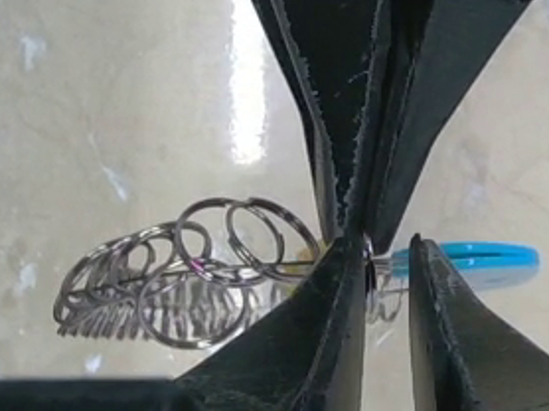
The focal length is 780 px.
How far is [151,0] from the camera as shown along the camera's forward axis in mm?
491

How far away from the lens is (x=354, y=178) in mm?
142

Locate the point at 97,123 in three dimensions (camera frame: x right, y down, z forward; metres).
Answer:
(-0.102, -0.049, 0.474)

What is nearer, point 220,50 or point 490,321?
point 490,321

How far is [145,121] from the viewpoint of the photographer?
0.48 meters

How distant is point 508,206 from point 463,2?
42.6 cm

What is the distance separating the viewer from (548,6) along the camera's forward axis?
54.0cm

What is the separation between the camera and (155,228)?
0.47 m

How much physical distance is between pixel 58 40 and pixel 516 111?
300 millimetres

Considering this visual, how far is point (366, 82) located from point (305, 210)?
366 mm

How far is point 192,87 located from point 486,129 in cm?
19.7

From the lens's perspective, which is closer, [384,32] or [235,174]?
[384,32]

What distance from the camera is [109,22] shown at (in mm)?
484

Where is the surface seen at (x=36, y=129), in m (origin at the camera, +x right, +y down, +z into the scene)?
(-0.135, -0.044, 0.469)

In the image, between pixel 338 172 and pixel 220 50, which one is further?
pixel 220 50

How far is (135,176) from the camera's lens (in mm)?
473

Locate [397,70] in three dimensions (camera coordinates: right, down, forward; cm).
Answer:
(2.0, -2.2, 12.3)

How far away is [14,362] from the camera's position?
1.473ft

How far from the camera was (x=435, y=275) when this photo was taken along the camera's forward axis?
0.12 metres

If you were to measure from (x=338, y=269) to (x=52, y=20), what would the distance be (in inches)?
15.60

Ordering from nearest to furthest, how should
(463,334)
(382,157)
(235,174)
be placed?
(463,334) → (382,157) → (235,174)

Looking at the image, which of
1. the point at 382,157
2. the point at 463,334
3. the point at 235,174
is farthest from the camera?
the point at 235,174

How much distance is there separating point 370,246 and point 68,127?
0.35 meters
